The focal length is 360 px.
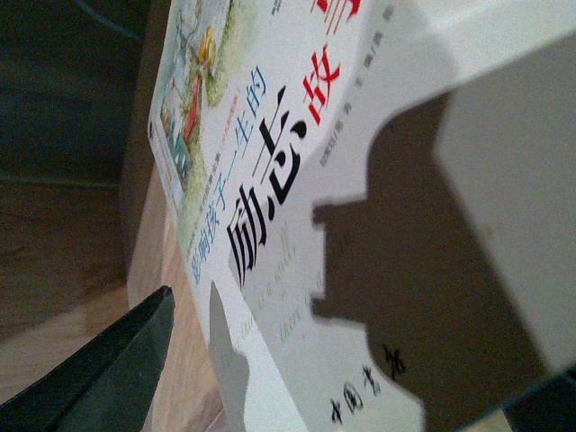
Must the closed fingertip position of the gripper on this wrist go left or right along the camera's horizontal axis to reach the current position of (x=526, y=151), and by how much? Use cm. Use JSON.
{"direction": "right", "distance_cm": 3.4}

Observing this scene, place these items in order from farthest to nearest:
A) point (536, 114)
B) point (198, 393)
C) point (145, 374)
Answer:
point (198, 393)
point (145, 374)
point (536, 114)

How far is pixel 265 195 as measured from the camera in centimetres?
10.5

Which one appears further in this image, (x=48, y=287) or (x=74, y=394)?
(x=48, y=287)

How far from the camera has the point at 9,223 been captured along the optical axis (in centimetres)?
35.3

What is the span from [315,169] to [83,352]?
0.064 m

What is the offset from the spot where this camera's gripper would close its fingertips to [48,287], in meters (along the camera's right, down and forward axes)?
(-0.222, 0.038, 0.217)

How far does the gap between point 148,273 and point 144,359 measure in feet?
0.688

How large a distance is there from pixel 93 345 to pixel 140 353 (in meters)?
0.011

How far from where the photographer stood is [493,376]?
0.228 ft

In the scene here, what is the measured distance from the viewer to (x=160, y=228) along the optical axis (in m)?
0.251

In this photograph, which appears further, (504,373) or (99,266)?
(99,266)

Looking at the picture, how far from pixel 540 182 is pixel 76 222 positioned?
1.403 feet

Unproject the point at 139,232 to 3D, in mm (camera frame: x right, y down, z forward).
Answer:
(-130, 11, 314)

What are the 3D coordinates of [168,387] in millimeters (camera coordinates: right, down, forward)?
(-71, 99, 210)

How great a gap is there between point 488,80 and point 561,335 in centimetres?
4.7

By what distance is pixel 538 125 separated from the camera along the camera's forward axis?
61 mm

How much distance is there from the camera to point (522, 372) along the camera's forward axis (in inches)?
2.61

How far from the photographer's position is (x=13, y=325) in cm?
28.3

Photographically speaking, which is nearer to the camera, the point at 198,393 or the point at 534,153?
the point at 534,153

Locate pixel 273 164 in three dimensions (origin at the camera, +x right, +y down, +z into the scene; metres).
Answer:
(-0.004, -0.016, 0.102)

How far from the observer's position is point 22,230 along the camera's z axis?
1.156 feet

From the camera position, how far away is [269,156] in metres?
0.104

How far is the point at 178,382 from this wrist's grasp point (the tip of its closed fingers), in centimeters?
13.6

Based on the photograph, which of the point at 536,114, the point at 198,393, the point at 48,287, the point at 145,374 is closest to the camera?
the point at 536,114

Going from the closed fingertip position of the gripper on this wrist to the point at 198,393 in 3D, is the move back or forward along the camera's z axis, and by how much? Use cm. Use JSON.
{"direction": "forward", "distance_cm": 7.0}

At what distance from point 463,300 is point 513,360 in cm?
1.4
